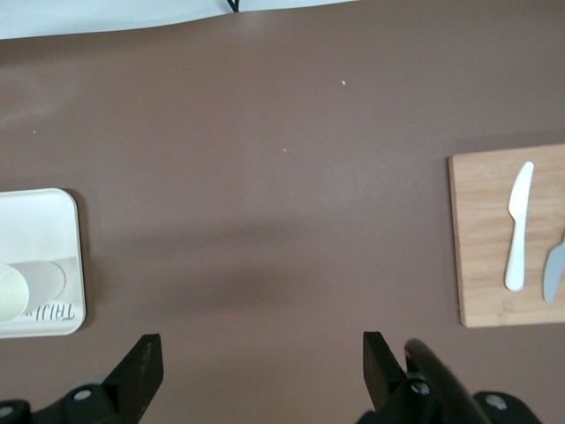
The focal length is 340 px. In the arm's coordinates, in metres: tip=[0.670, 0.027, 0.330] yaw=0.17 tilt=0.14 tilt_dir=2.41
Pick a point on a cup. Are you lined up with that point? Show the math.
Cup: pixel (30, 284)
Going straight down, the gripper lands at: (295, 252)
Gap right in the picture ≈ -0.345 m
Gap up in the picture ≈ -0.030 m
Picture right, in the arm's axes = (cos(yaw), sin(yaw)) = (cos(0.17), sin(0.17)) = (0.986, 0.169)
Picture up, in the arm's axes = (-sin(yaw), cos(yaw)) = (-0.169, 0.986)
Move = gap right · picture right + gap up · picture up = -0.345 · (0.986, 0.169) + (-0.030) · (-0.169, 0.986) = (-0.335, -0.088) m
Target = tip + move = (0.670, 0.027) + (-0.335, -0.088) = (0.335, -0.061) m
Length of the move = √((-0.335)² + (-0.088)²) = 0.346 m
Lined up (within 0.02 m)? 0.346 ≥ 0.02, so no
